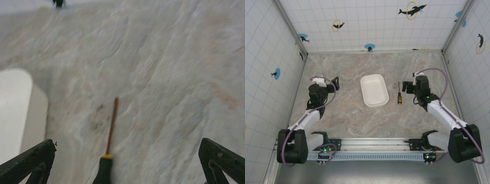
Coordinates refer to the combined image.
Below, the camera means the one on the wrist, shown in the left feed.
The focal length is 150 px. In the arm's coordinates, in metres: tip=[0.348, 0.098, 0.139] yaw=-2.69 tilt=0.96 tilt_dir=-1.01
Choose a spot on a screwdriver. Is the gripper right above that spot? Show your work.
Screwdriver: pixel (109, 142)
Going straight down, the gripper lands at: (141, 162)
Error right in the picture ≈ -0.049 m
Error up in the picture ≈ 0.028 m
Picture right, in the arm's axes = (cos(yaw), sin(yaw)) = (cos(-2.69), sin(-2.69)) = (-0.900, -0.436)
Picture up, in the arm's axes = (-sin(yaw), cos(yaw)) = (0.436, -0.900)
Move = error right · picture right + error up · picture up = -0.049 · (-0.900, -0.436) + 0.028 · (0.436, -0.900) = (0.056, -0.004) m
New position = tip + move = (0.348, 0.098) + (0.056, -0.004) = (0.404, 0.094) m
Length of the move = √(0.056² + (-0.004)²) = 0.056 m
Lined up (within 0.02 m)? 0.056 ≥ 0.02, so no
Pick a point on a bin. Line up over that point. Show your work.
Bin: pixel (17, 111)
Going straight down, the gripper lands at: (141, 162)
Error right in the picture ≈ -0.231 m
Error up in the picture ≈ 0.088 m
Picture right, in the arm's axes = (cos(yaw), sin(yaw)) = (cos(-2.69), sin(-2.69)) = (-0.900, -0.436)
Picture up, in the arm's axes = (-sin(yaw), cos(yaw)) = (0.436, -0.900)
Move = error right · picture right + error up · picture up = -0.231 · (-0.900, -0.436) + 0.088 · (0.436, -0.900) = (0.246, 0.022) m
New position = tip + move = (0.348, 0.098) + (0.246, 0.022) = (0.594, 0.120) m
Length of the move = √(0.246² + 0.022²) = 0.247 m
Already lined up (within 0.02 m)? 0.247 ≥ 0.02, so no
